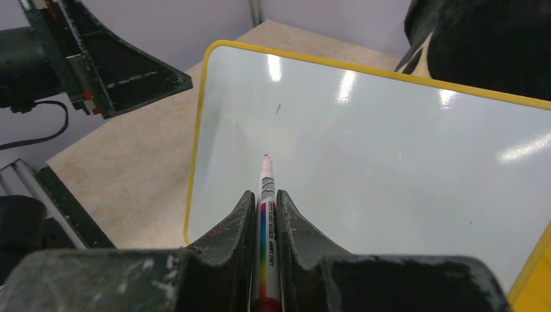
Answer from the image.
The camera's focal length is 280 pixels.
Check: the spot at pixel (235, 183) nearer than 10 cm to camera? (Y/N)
N

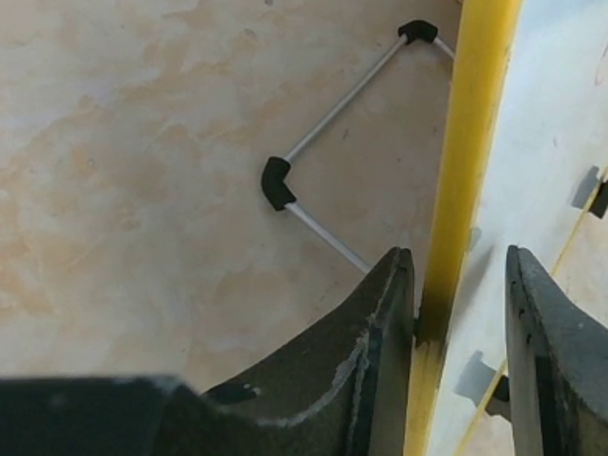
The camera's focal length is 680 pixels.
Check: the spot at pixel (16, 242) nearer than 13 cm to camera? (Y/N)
N

